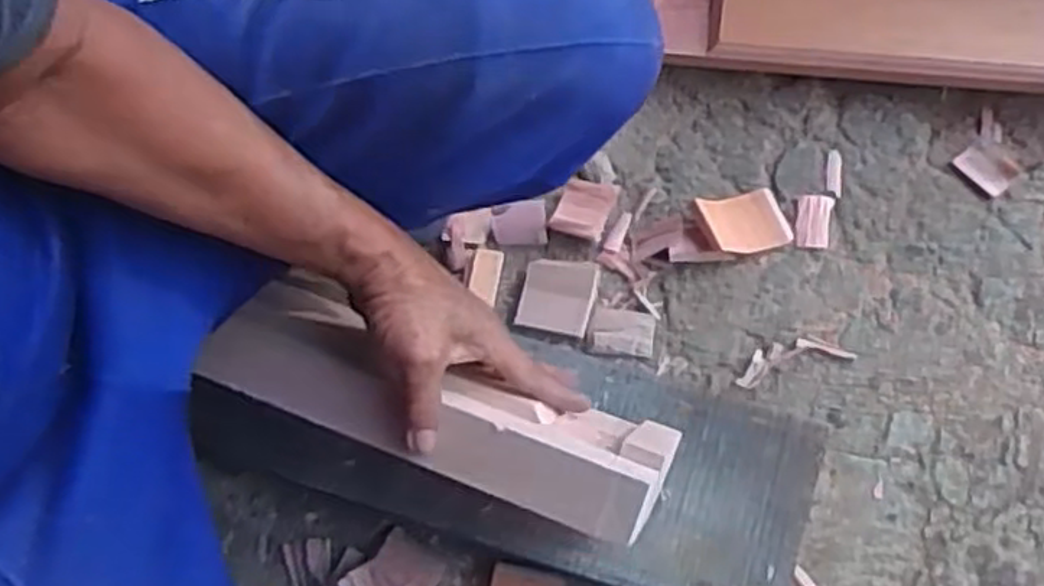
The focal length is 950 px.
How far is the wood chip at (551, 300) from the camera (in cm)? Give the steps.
Edges: (567, 260), (548, 334)
Real size ~ 6.3 cm
Size in pixels = sqrt((567 - 548)**2 + (334 - 260)**2) = 76 px
Depth = focal length * real size / size in pixels = 950 * 6.3 / 76 = 78.8 cm
